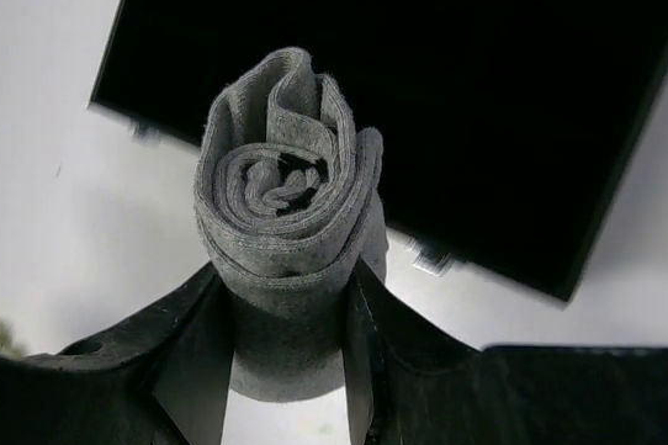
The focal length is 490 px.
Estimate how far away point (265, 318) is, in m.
0.118
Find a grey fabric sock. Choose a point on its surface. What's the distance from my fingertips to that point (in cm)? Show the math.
Where the fingertips would meet: at (289, 261), depth ≈ 14.9 cm
Grey fabric sock: at (287, 173), depth ≈ 11.8 cm
Forward = object depth − fingertip depth = 11.8 − 14.9 = -3.1 cm
Right of the fingertips ≈ 0.1 cm
Down from the fingertips ≈ -2.5 cm
Straight-line distance = √(forward² + right² + down²) = √((-3.1)² + 0.1² + (-2.5)²) = 4.0 cm
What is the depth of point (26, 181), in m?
0.523
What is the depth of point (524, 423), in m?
0.032
